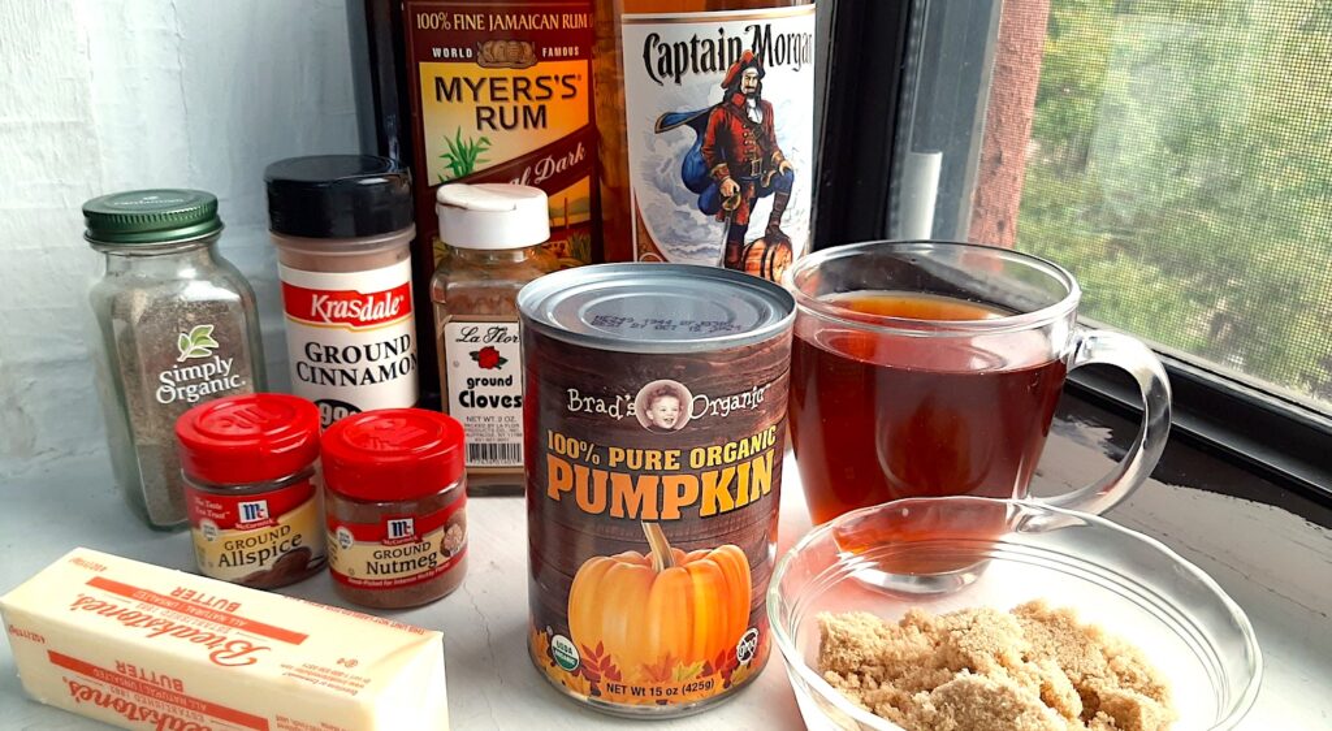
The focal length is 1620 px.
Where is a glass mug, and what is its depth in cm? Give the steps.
Pixel: (946, 375)
Endpoints: (794, 360), (1167, 398)
Apparent size = √((1167 − 794)² + (398 − 360)²) = 375 px
Actual size ≈ 11.4 cm
Depth = focal length × actual size / apparent size = 1620 × 11.4 / 375 = 49.2 cm
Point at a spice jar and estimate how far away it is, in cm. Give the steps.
Pixel: (165, 333)
Endpoints: (160, 527), (168, 189)
Apparent size = √((168 − 160)² + (527 − 189)²) = 338 px
Actual size ≈ 11.1 cm
Depth = focal length × actual size / apparent size = 1620 × 11.1 / 338 = 53.2 cm
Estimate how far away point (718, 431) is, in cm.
42.7
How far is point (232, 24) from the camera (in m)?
0.577
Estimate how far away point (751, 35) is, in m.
0.534
